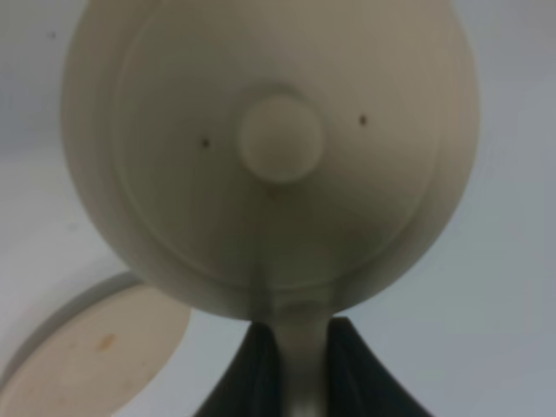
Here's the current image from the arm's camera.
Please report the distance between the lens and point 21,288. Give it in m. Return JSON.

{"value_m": 0.219}

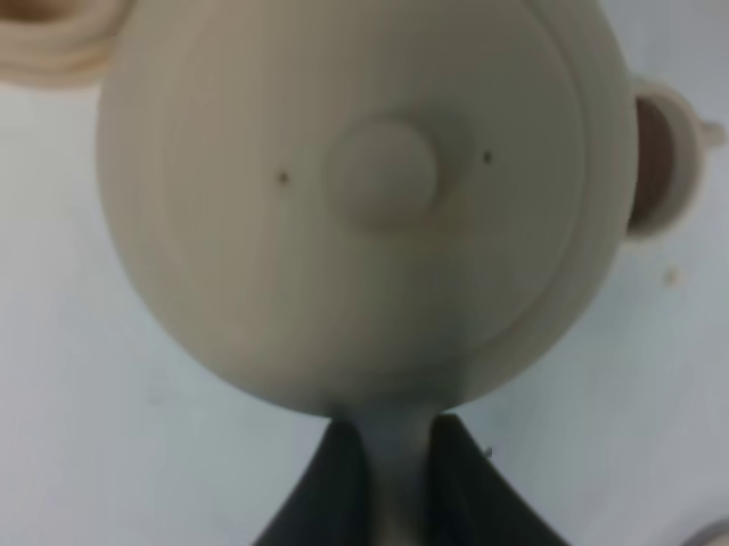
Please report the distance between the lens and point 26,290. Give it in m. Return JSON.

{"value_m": 0.234}

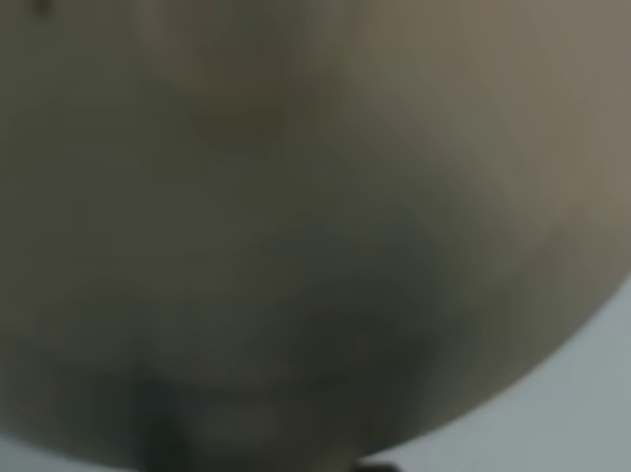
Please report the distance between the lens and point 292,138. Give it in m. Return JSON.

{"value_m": 0.156}

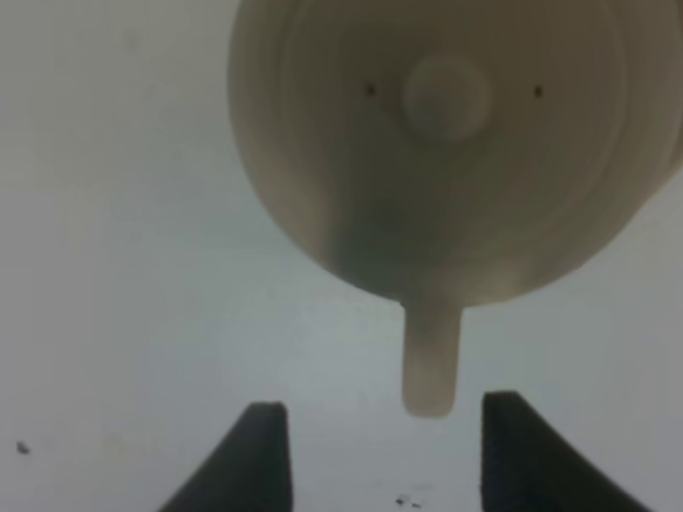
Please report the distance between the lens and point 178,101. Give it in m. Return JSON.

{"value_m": 0.212}

